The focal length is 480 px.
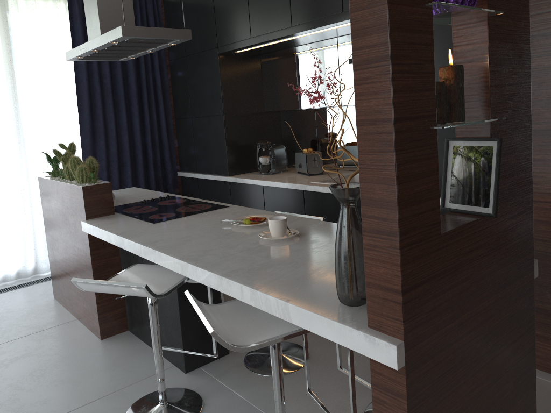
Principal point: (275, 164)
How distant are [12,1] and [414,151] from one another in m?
4.21

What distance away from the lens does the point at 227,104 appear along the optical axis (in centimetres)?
431

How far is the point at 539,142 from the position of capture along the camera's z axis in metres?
2.13

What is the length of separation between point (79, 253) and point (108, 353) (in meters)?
0.66

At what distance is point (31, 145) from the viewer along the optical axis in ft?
13.9

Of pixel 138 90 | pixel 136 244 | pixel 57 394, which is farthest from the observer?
pixel 138 90

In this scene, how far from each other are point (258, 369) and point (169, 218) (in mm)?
938

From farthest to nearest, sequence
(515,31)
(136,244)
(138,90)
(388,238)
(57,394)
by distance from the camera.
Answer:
(138,90) > (57,394) > (136,244) > (515,31) > (388,238)

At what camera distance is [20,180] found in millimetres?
4172

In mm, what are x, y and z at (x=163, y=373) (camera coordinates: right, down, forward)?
(-507, 946, 2147)

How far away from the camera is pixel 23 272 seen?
4238mm

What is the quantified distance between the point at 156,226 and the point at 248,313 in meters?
1.07

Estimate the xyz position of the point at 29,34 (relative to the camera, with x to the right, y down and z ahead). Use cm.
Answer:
(-218, -115, 421)

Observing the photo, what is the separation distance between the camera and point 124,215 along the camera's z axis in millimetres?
2887

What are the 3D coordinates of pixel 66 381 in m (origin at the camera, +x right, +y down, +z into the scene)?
(-1.10, 1.14, 2.49)

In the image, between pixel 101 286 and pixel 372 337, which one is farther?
pixel 101 286

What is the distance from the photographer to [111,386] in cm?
241

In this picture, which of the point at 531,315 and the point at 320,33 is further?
the point at 320,33

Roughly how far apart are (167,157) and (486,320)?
408 centimetres

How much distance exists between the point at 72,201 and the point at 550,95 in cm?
270

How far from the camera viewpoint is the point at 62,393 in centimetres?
238

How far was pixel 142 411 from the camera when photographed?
2155 mm
